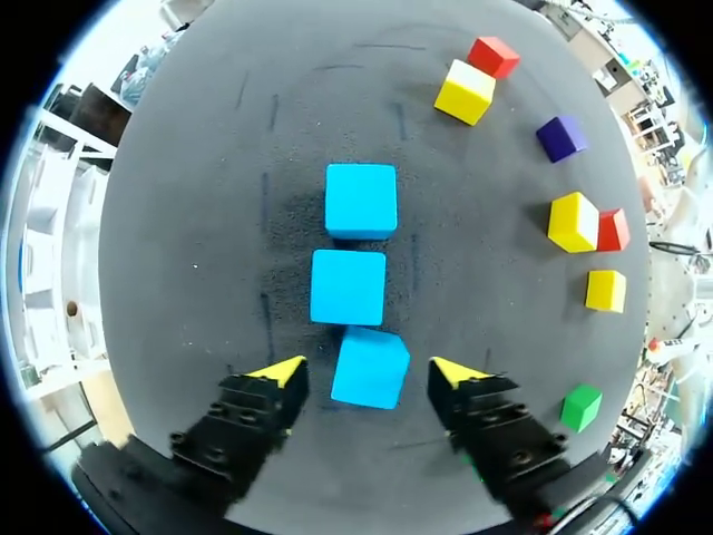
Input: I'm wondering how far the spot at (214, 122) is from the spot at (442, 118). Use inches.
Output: Estimated: 6.5 inches.
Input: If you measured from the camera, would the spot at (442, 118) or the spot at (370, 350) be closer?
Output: Pretty sure it's the spot at (370, 350).
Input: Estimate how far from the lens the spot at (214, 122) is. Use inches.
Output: The depth is 4.8 inches.
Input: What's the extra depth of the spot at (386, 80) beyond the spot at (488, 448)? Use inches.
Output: About 3.1 inches further away.
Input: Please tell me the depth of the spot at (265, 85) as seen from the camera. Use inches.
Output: That's 4.8 inches.
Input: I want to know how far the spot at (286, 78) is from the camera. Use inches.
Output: Depth: 4.8 inches.
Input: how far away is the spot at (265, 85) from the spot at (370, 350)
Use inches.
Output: 7.6 inches
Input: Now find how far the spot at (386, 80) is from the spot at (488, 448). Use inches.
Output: It comes to 8.0 inches.
